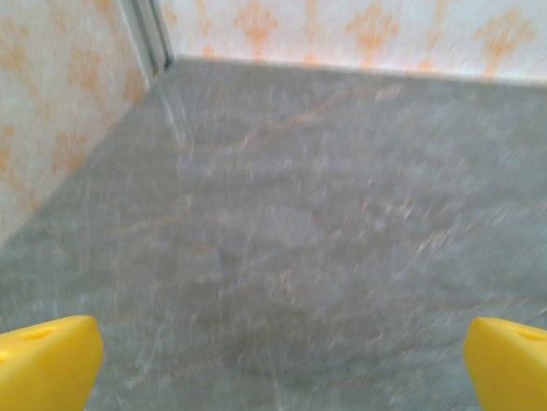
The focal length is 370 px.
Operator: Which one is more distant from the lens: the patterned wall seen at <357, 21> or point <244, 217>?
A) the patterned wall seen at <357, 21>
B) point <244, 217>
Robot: A) the patterned wall seen at <357, 21>
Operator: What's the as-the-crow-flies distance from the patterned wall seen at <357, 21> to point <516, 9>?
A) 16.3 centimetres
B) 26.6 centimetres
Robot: A) 16.3 centimetres
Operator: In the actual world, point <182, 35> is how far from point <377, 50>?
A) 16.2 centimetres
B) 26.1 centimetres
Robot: B) 26.1 centimetres
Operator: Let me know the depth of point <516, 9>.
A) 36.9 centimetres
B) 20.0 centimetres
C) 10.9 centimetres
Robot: A) 36.9 centimetres
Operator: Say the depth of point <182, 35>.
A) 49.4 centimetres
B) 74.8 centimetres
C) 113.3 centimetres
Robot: A) 49.4 centimetres
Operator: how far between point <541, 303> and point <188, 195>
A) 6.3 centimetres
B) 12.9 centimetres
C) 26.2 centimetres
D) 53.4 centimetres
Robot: C) 26.2 centimetres
